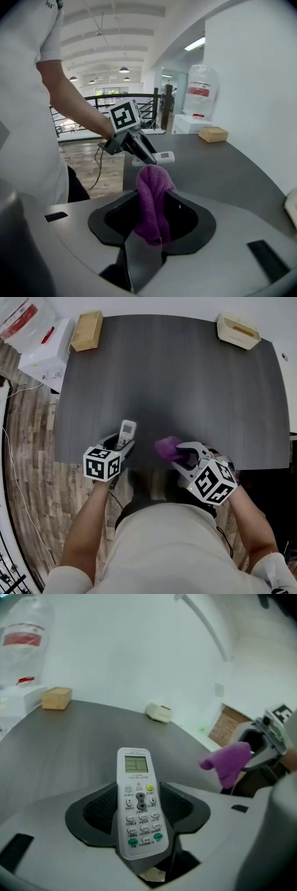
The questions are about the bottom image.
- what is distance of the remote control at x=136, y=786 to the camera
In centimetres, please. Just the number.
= 10.3
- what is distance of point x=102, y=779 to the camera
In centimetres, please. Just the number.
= 15.5
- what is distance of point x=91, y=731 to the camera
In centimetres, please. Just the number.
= 26.8
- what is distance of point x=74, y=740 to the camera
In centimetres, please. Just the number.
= 19.6
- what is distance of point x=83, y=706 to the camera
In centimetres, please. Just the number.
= 41.5
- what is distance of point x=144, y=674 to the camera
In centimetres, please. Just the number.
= 59.5
